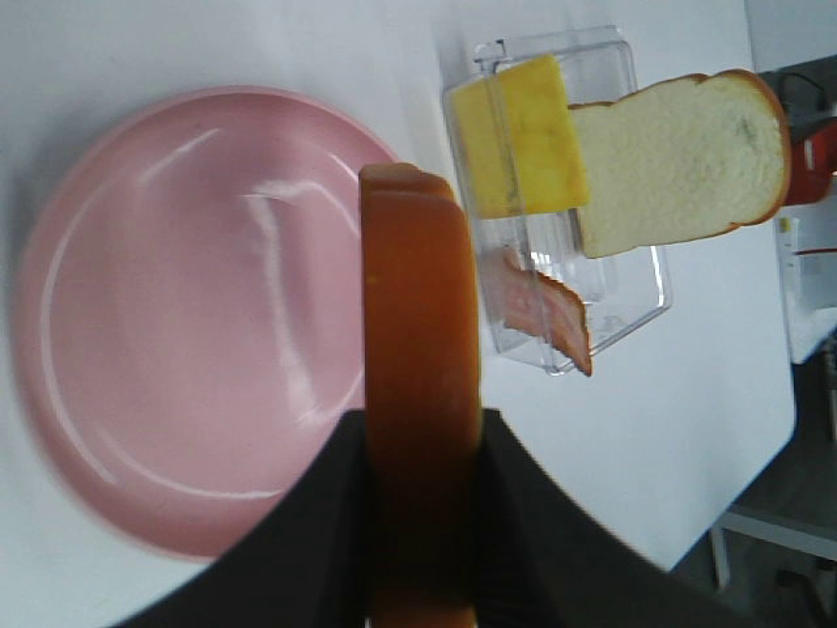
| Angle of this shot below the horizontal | 51 degrees |
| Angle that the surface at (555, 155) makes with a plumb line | 9 degrees |
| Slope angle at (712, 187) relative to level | 73 degrees |
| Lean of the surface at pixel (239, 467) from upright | 84 degrees |
